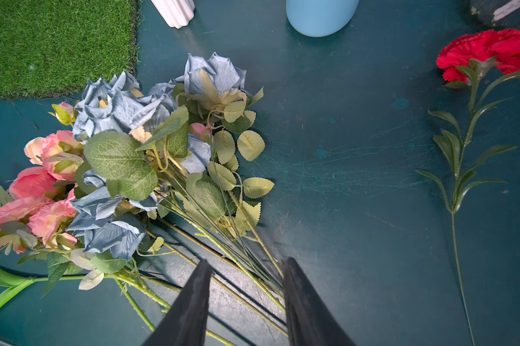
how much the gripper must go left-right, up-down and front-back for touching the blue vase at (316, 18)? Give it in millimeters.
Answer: That's 96 mm right, 133 mm up and 247 mm forward.
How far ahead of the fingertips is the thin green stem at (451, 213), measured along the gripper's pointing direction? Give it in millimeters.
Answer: 114 mm or so.
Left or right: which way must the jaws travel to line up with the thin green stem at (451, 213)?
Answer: I'd say right.
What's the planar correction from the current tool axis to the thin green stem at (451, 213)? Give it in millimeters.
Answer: To line the gripper up with the thin green stem at (451, 213) in its own frame, it should move 239 mm right and 60 mm down.
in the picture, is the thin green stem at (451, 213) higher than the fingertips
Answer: Yes.
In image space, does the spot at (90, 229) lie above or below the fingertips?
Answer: The spot at (90, 229) appears above the fingertips in the picture.
